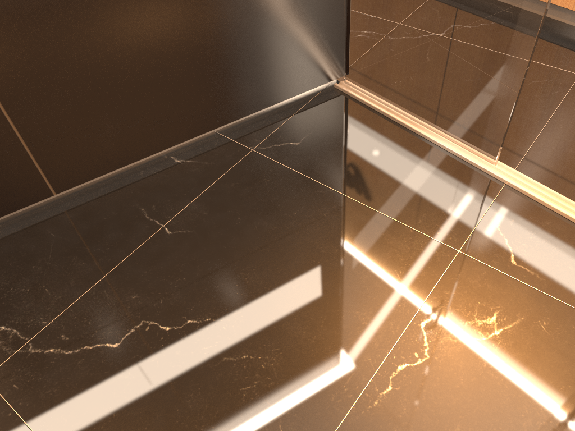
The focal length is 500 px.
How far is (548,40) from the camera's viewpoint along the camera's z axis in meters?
2.68

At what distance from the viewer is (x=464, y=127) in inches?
81.9

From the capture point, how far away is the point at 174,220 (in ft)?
6.60

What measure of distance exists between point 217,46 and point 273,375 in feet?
4.28

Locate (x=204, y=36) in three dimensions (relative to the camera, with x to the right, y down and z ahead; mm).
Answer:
(-328, -709, 1974)

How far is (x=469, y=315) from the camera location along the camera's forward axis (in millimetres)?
1642

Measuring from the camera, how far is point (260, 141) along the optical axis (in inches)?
90.6

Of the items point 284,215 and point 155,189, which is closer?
point 284,215

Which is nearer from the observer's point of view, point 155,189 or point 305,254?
point 305,254

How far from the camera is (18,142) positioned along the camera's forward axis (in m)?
1.86

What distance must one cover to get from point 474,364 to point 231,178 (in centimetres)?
120

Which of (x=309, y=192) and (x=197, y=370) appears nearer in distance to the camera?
(x=197, y=370)

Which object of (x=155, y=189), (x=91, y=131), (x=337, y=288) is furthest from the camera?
(x=155, y=189)

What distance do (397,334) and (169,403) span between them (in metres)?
0.75

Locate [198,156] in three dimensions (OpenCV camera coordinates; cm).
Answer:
(-40, -27, 226)

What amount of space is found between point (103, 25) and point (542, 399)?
1860 millimetres

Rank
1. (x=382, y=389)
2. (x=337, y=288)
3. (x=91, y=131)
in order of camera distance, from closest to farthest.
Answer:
(x=382, y=389) → (x=337, y=288) → (x=91, y=131)

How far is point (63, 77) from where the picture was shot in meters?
1.79

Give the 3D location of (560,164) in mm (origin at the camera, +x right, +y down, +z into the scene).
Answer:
(1131, -211, 2066)

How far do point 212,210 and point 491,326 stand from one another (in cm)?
112

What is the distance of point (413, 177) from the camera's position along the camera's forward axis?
2.08 m

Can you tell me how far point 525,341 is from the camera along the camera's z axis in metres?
1.57

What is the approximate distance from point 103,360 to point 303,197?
96 cm
